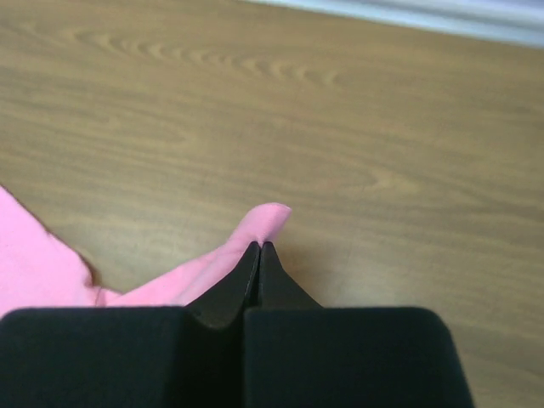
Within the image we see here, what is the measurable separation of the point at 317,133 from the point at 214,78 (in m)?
0.100

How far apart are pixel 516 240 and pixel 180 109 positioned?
0.267m

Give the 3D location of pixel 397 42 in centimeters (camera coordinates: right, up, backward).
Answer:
(10.1, 13.3, -27.2)

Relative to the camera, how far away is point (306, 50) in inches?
10.94

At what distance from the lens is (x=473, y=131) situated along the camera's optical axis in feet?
0.812

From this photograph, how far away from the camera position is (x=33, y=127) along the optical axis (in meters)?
0.286

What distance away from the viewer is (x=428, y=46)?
0.880ft

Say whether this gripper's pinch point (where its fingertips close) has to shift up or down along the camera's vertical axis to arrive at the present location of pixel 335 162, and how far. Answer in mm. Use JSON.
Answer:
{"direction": "up", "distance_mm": 52}

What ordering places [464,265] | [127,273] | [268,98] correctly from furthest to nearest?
[268,98] → [127,273] → [464,265]

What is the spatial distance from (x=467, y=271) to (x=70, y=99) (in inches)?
13.47

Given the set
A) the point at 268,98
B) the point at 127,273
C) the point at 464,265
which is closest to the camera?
the point at 464,265

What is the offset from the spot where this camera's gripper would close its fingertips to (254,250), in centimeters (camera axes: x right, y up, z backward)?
(-0.2, 0.2, 1.5)

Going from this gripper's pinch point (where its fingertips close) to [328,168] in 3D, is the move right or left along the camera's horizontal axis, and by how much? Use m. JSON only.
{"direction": "right", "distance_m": 0.046}

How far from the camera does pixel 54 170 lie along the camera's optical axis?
27.3 cm

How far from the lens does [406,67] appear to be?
10.45 inches

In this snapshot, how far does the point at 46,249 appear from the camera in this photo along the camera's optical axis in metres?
0.256

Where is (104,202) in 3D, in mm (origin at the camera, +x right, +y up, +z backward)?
(-132, 3, -262)

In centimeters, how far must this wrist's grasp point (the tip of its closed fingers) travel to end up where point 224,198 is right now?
11.2

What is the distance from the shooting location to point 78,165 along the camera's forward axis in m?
0.273

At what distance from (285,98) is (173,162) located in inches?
4.03

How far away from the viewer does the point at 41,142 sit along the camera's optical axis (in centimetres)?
28.1

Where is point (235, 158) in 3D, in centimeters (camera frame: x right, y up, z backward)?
(-3.0, 3.7, -26.0)

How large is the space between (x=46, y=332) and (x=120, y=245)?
0.239 m

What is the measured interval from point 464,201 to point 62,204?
0.305 meters

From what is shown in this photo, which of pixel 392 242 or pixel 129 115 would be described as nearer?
pixel 392 242

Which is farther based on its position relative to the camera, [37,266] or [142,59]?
[142,59]
